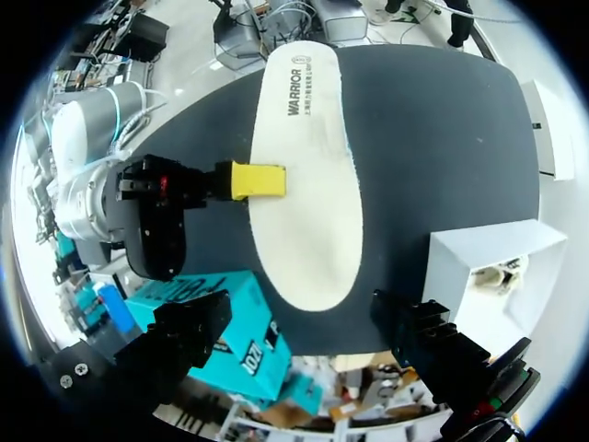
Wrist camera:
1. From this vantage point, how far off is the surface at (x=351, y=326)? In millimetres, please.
~394 millimetres.
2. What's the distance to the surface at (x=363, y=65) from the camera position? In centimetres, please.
~23.8 centimetres.
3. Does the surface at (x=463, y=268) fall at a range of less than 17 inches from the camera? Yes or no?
Yes.
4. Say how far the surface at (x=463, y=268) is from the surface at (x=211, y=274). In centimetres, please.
~49.2 centimetres.
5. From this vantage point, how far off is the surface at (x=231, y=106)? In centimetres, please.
~30.6 centimetres.
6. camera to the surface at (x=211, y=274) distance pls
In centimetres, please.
~42.1 centimetres.
